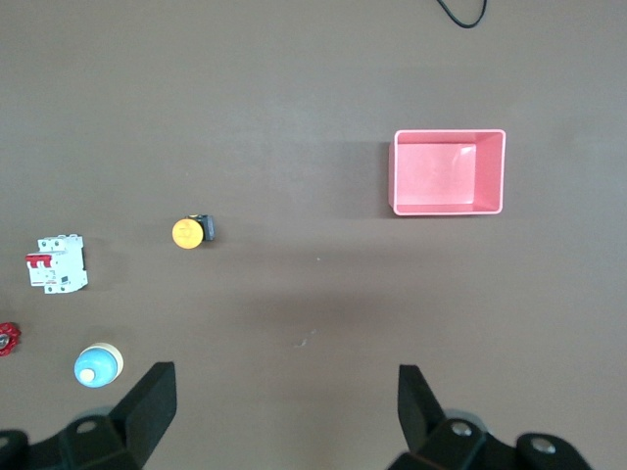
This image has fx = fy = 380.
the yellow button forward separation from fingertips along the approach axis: 33 centimeters.
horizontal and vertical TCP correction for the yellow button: Left 15 centimeters, then up 2 centimeters.
